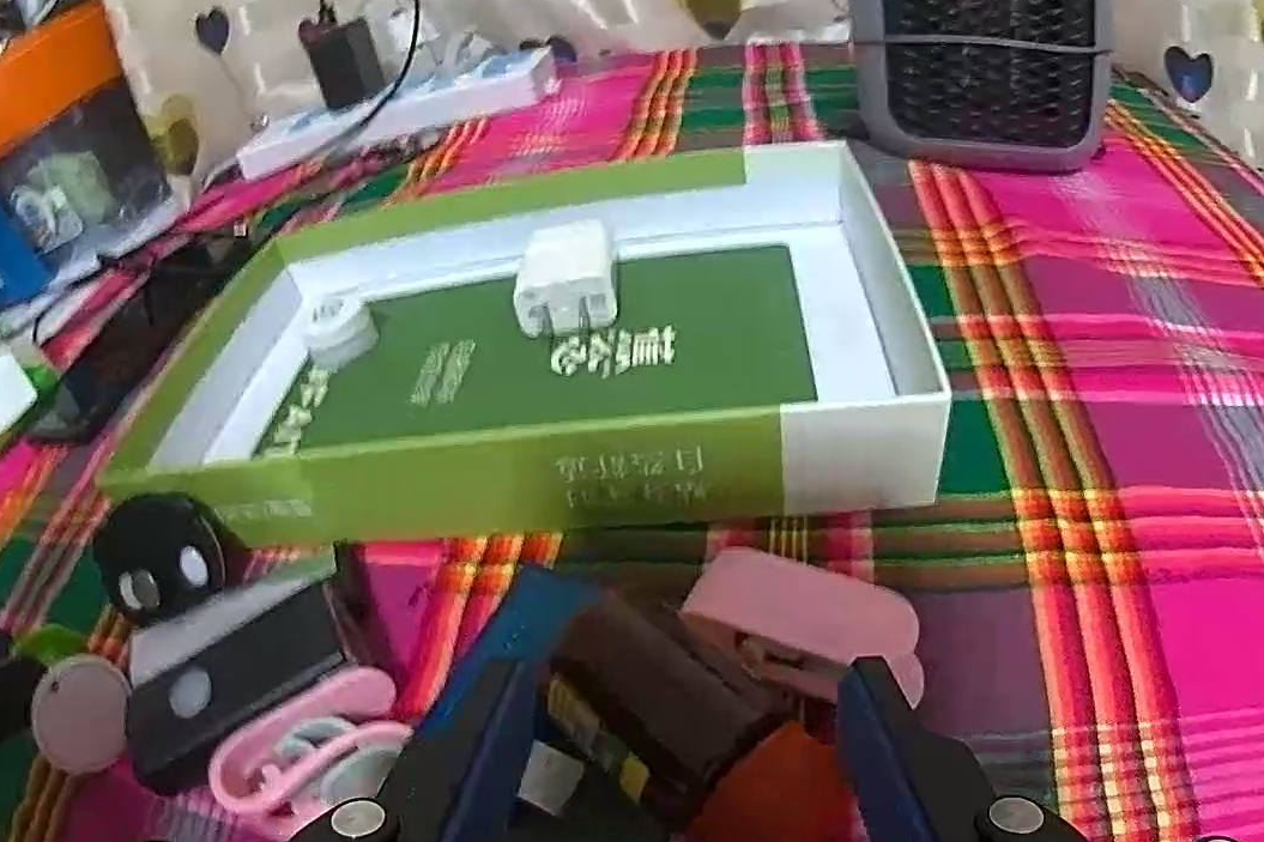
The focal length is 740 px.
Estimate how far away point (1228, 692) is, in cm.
12.4
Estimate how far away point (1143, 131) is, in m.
0.33
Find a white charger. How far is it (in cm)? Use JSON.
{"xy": [567, 277], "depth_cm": 22.8}
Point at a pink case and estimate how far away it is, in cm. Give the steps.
Pixel: (793, 623)
Edges: (689, 595), (918, 661)
Apparent span = sqrt((918 - 689)**2 + (661 - 595)**2) = 238 px
Physical span ~ 4.4 cm
Depth = focal length * physical span / apparent span = 740 * 4.4 / 238 = 13.7 cm
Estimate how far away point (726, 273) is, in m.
0.25
